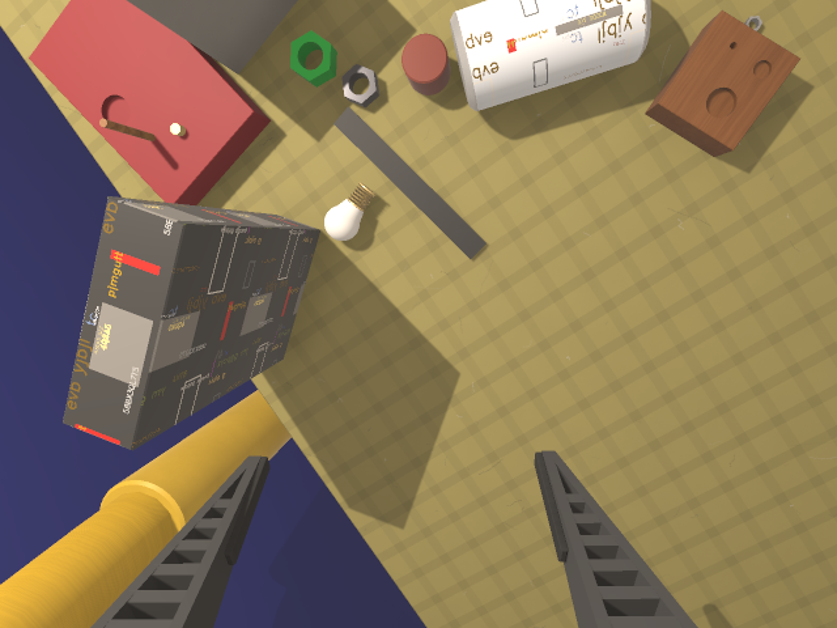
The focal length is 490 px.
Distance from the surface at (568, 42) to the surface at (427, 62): 9.9 centimetres
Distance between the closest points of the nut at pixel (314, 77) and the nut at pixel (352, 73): 1.0 centimetres
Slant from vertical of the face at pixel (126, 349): 90 degrees
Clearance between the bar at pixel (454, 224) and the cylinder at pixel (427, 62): 4.5 centimetres
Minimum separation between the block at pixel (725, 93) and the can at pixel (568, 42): 2.9 centimetres
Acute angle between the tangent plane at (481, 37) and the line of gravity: 87 degrees
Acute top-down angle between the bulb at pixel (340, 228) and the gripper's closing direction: 49 degrees
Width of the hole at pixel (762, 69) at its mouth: 1.2 centimetres
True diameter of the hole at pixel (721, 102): 2.0 centimetres
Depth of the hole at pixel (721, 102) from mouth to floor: 0.5 centimetres
